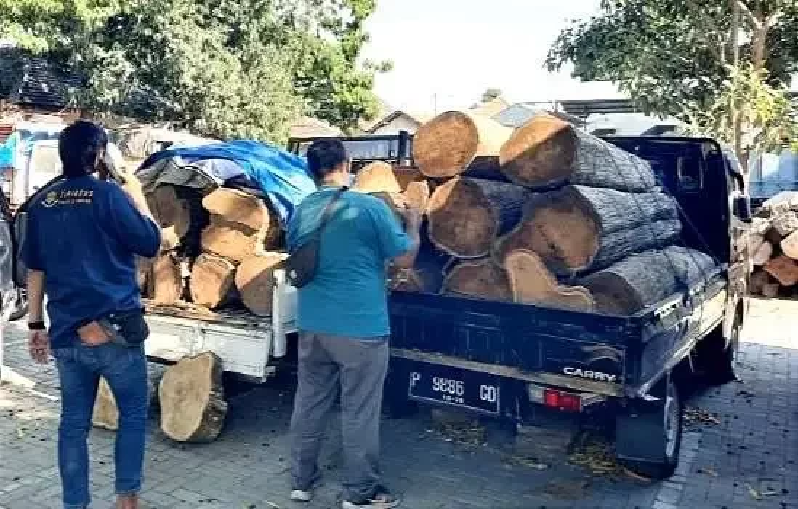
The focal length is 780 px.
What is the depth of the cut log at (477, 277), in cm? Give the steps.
Edges: (442, 284), (511, 292)
Physical size ≈ 38.6 cm
Apparent size = √((511 - 442)² + (292 - 284)²) = 69 px
Distance from the camera = focal length · physical size / apparent size = 780 · 38.6 / 69 = 436.3 cm
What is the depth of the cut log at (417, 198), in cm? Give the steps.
Edges: (419, 180), (419, 213)
Physical size ≈ 19.4 cm
Apparent size = 213 - 180 = 33 px
Distance from the camera = focal length · physical size / apparent size = 780 · 19.4 / 33 = 458.5 cm
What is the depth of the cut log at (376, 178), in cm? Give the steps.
Edges: (352, 186), (400, 186)
Physical size ≈ 30.5 cm
Apparent size = 400 - 352 = 48 px
Distance from the camera = focal length · physical size / apparent size = 780 · 30.5 / 48 = 495.6 cm
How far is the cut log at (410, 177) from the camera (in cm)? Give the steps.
Edges: (394, 165), (406, 188)
Physical size ≈ 16.1 cm
Apparent size = √((406 - 394)² + (188 - 165)²) = 26 px
Distance from the camera = focal length · physical size / apparent size = 780 · 16.1 / 26 = 483.0 cm
